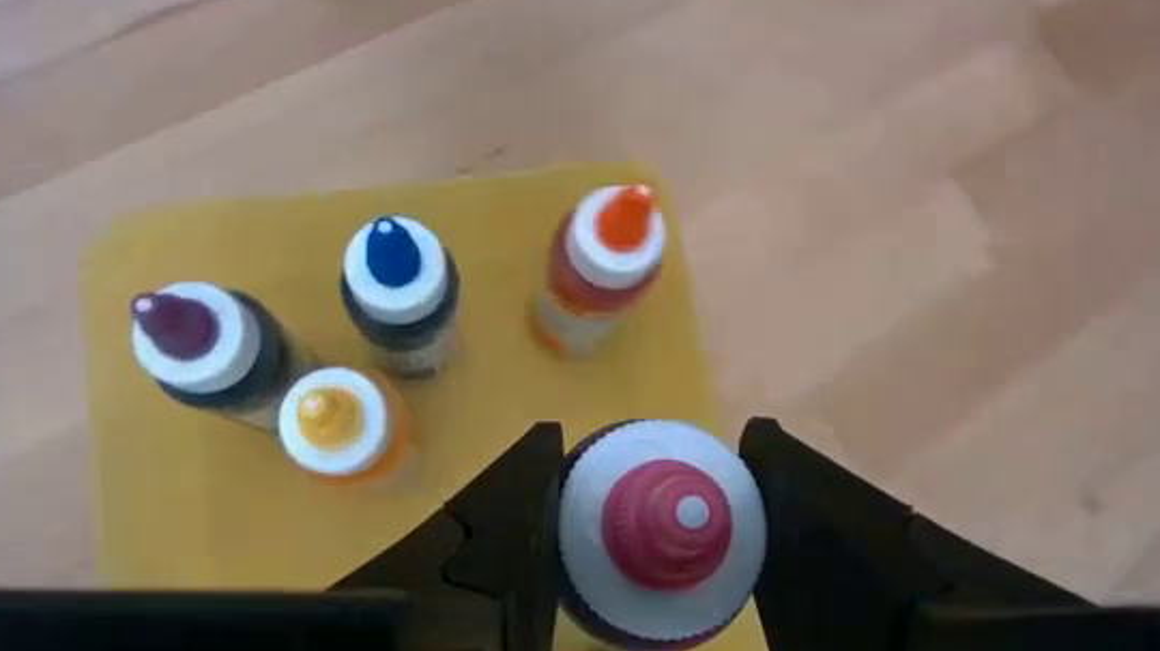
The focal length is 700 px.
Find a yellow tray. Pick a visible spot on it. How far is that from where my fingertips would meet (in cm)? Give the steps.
Where the fingertips would meet: at (629, 453), depth ~ 11.0 cm
Yellow tray: at (222, 518), depth ~ 25.4 cm
Forward = object depth - fingertip depth = 25.4 - 11.0 = 14.4 cm
Right of the fingertips ~ -13.6 cm
Down from the fingertips ~ 5.0 cm
Total distance = sqrt(forward**2 + right**2 + down**2) = sqrt(14.4**2 + (-13.6)**2 + 5.0**2) = 20.4 cm
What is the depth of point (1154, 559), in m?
0.32
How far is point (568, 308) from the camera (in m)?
0.23
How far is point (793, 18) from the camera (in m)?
0.35
